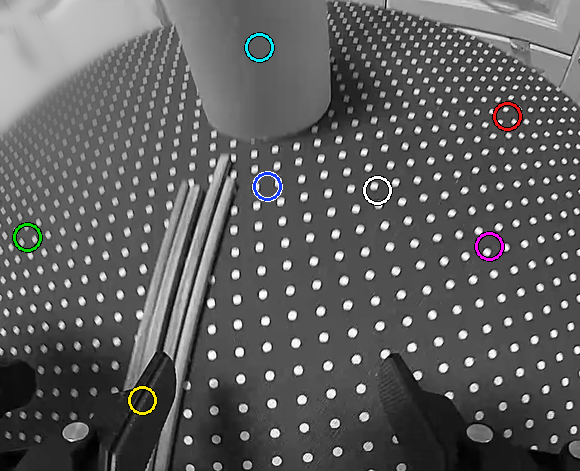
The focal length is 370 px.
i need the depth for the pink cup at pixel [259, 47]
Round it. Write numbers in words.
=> Fifteen centimetres.
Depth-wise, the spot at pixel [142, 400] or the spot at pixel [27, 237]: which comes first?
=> The spot at pixel [142, 400].
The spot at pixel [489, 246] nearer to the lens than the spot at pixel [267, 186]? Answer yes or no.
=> Yes.
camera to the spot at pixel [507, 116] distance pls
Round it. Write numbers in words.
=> Twenty centimetres.
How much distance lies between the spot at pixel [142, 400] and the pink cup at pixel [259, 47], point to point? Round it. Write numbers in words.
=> Fifteen centimetres.
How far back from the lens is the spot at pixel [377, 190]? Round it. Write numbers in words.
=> Eighteen centimetres.
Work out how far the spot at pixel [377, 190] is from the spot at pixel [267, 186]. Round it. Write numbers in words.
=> Five centimetres.
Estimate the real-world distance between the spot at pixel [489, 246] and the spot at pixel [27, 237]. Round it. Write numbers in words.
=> Twenty-six centimetres.
